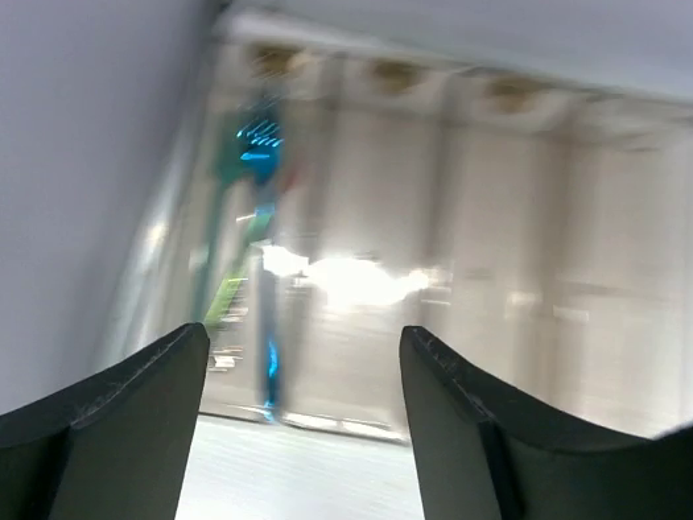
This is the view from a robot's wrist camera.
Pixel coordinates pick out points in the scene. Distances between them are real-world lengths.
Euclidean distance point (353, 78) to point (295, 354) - 7 in
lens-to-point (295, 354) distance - 13 in
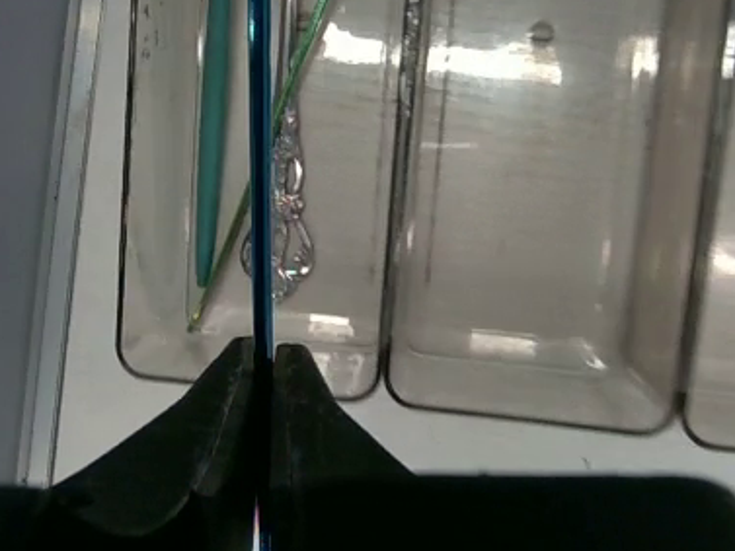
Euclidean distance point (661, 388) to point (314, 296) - 5 in
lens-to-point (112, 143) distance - 11 in
